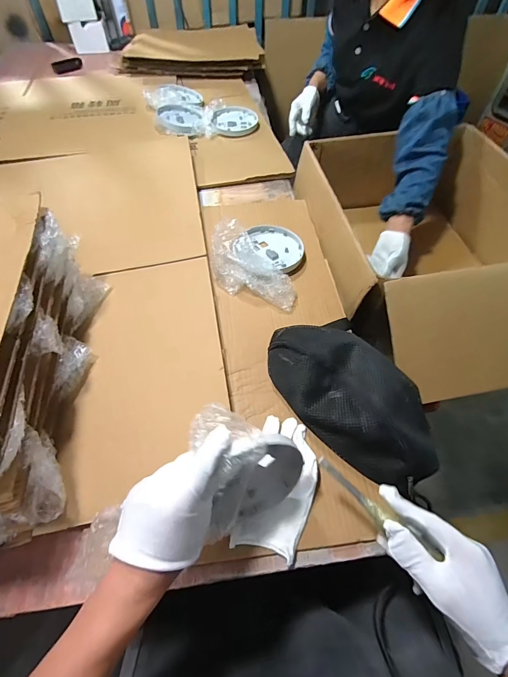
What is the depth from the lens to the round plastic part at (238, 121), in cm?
98.2
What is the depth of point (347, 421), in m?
0.446
